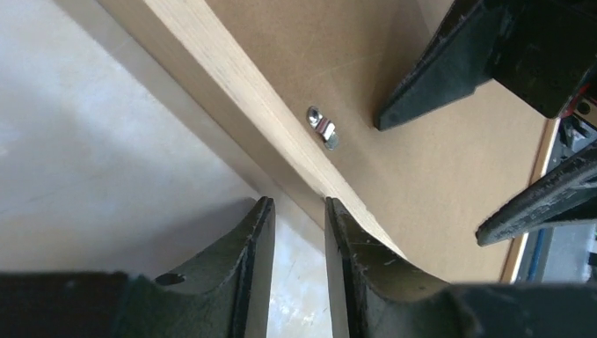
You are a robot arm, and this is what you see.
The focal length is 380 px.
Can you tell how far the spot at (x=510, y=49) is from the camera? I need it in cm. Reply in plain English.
Along the camera's viewing axis, the spot at (x=510, y=49) is 19.1 cm out.
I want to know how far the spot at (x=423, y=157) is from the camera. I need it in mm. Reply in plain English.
In this image, the depth of the spot at (x=423, y=157) is roughly 227 mm.
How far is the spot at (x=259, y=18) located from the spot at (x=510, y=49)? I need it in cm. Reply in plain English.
A string stretched from the spot at (x=259, y=18) to the spot at (x=510, y=49) would measure 13.6 cm.
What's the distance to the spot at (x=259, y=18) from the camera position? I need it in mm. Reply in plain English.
The spot at (x=259, y=18) sits 131 mm from the camera.
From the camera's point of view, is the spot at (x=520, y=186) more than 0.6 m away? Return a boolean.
False
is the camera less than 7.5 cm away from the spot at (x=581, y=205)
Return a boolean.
False
